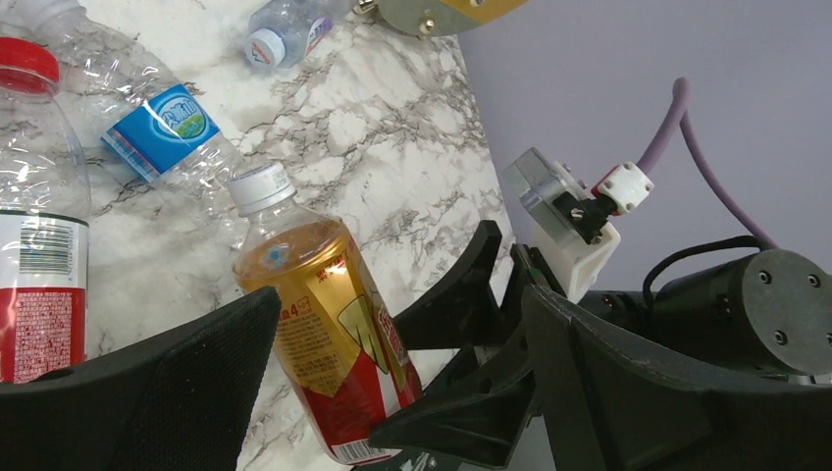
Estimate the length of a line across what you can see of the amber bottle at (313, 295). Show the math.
Actual size ≈ 15.3 cm
Edges: (250, 172), (378, 421)
Size in the image = sqrt((378 - 250)^2 + (421 - 172)^2) = 280 px
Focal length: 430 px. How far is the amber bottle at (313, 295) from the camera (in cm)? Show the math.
Distance from the camera = focal length * actual size / size in the image = 430 * 15.3 / 280 = 23.5 cm
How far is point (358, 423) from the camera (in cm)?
24.0
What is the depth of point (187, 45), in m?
0.355
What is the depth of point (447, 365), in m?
0.579
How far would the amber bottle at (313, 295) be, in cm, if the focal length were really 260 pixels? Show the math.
Distance from the camera = focal length * actual size / size in the image = 260 * 15.3 / 280 = 14.2 cm
